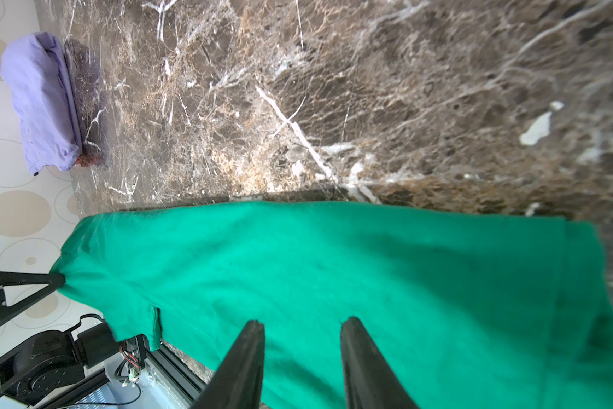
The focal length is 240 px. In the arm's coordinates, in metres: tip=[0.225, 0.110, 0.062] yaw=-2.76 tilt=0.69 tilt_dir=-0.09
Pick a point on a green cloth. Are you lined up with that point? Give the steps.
Green cloth: at (476, 297)
Going straight down, the gripper lands at: (356, 279)
Error right in the image ≈ 0.054 m
Error up in the image ≈ 0.009 m (measured in the arm's xy plane; from this camera angle, the point appears below the landing spot)
Image right, in the arm's axes = (cos(yaw), sin(yaw)) = (cos(-2.76), sin(-2.76)) = (-0.928, -0.372)
Image up, in the arm's axes = (-sin(yaw), cos(yaw)) = (0.372, -0.928)
Move = error right × image right + error up × image up = 0.054 × (-0.928, -0.372) + 0.009 × (0.372, -0.928) = (-0.047, -0.028) m
New position = tip + move = (0.225, 0.110) + (-0.047, -0.028) = (0.178, 0.082) m
Length of the move = √((-0.047)² + (-0.028)²) = 0.055 m
Lined up (within 0.02 m)? 0.055 ≥ 0.02, so no
